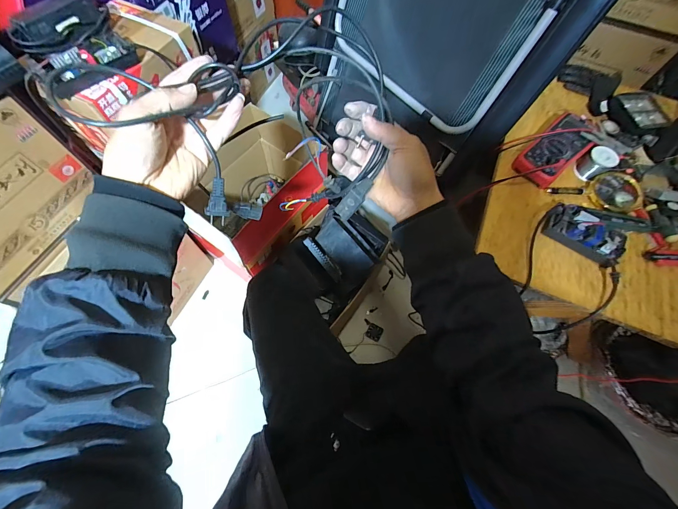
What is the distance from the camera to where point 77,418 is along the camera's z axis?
221mm

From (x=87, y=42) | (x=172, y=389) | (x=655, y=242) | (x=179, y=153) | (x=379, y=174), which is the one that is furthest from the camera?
(x=172, y=389)

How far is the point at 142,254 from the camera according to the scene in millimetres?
272

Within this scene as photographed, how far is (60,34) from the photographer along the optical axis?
61.7 cm

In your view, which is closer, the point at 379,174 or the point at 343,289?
the point at 379,174

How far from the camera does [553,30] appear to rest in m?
0.516

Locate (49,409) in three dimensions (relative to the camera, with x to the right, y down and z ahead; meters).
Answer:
(-0.205, 0.110, 0.213)

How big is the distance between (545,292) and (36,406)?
26.14 inches

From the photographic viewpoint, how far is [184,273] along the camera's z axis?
96.7 cm

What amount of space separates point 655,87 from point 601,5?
560 millimetres

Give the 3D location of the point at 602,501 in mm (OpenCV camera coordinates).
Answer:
(171, 160, 195)

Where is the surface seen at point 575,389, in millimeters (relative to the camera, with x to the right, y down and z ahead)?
(733, 420, 935)

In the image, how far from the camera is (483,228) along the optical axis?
1.908ft

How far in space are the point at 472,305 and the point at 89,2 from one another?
94.9 cm

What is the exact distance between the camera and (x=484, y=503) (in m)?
0.236

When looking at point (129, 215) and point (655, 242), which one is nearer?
point (129, 215)

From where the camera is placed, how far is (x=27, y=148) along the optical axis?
25.99 inches

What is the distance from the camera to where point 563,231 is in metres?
0.561

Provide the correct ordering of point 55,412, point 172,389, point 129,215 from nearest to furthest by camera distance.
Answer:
point 55,412, point 129,215, point 172,389

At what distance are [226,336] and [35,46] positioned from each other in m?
0.893

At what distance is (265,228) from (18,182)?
21.44 inches

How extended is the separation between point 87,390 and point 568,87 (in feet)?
3.391

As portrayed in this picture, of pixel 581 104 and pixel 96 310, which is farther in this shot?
pixel 581 104
